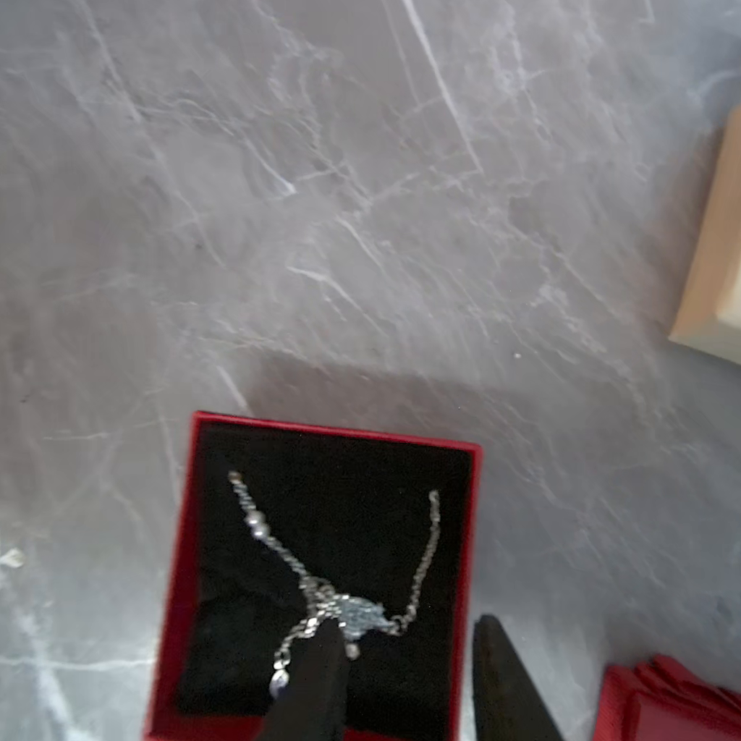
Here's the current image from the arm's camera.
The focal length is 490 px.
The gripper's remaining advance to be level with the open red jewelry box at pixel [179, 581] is 31 mm.
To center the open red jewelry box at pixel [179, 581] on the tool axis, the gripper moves 63 mm to the left and 20 mm down.
